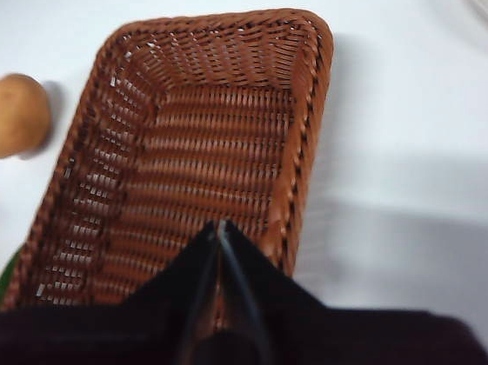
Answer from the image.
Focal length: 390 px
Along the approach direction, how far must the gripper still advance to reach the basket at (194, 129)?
Roughly 21.7 cm.
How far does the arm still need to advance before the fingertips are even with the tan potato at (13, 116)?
Roughly 25.3 cm.
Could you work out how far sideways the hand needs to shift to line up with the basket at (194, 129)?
2.3 cm to the left.
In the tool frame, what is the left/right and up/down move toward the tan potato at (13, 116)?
19.3 cm to the left, 2.8 cm down.
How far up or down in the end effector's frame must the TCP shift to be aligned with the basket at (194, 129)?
2.9 cm down.
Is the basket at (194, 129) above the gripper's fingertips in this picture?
Yes.
